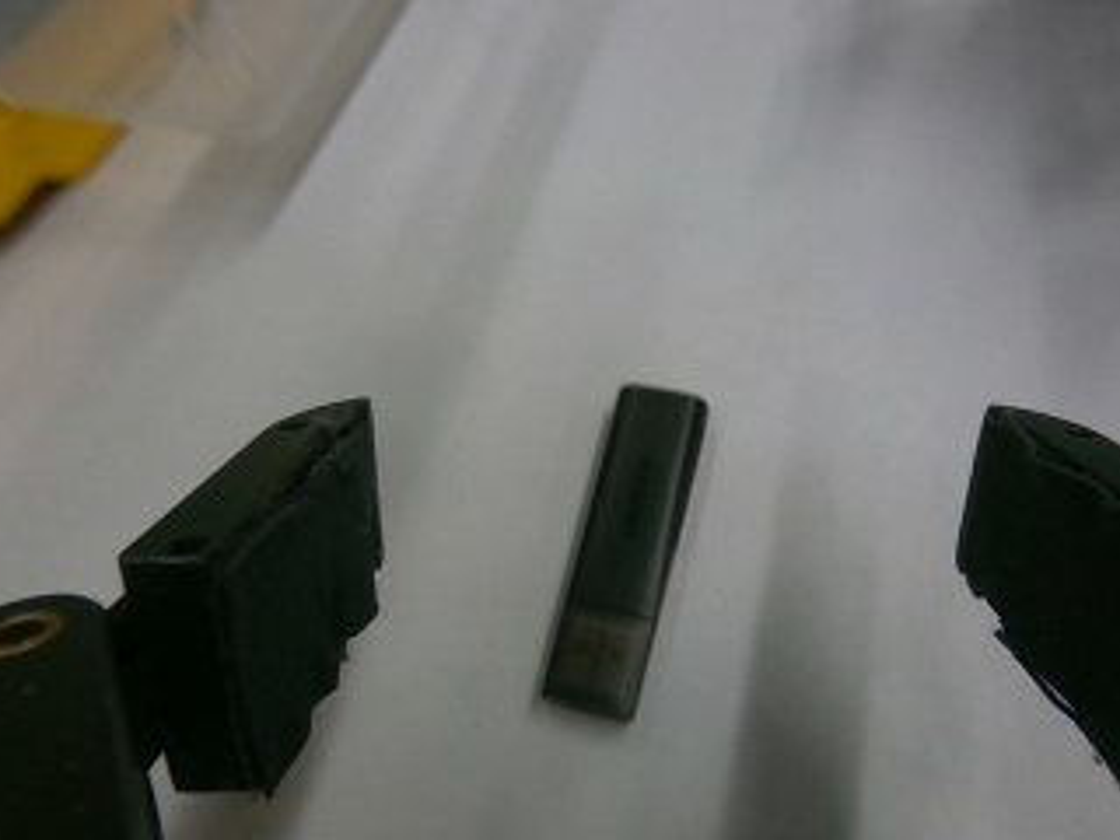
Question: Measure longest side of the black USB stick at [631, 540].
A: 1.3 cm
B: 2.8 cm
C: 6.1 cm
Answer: C: 6.1 cm

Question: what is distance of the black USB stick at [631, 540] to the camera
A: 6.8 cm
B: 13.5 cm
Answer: B: 13.5 cm

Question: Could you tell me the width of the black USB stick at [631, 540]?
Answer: 1.7 cm

